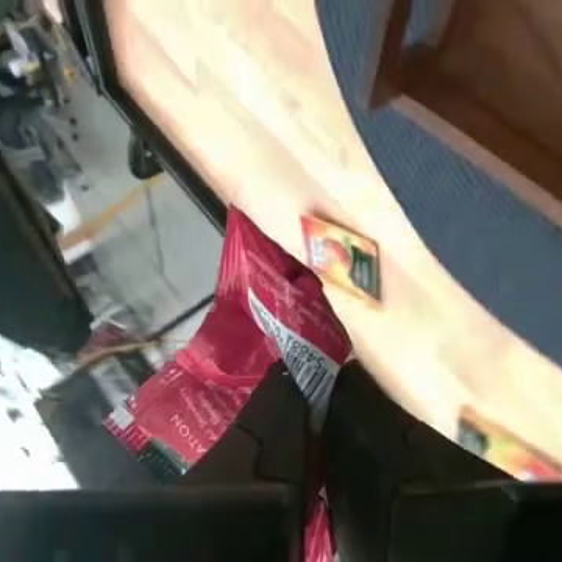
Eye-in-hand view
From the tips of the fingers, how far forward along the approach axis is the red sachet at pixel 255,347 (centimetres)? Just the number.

1.5

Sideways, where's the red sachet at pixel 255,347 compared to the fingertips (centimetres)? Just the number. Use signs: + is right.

-1.0

